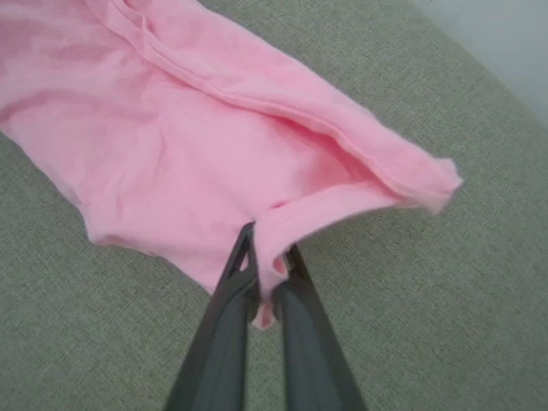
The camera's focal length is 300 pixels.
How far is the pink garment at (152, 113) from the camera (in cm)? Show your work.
Physical size ~ 13.2 cm
Edge pixels: (84, 220), (217, 15)
Apparent size = sqrt((217 - 84)**2 + (220 - 15)**2) = 244 px
Distance from the camera = focal length * physical size / apparent size = 300 * 13.2 / 244 = 16.2 cm
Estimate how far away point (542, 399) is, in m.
0.185
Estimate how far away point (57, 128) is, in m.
0.164
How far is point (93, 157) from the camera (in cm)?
16.1
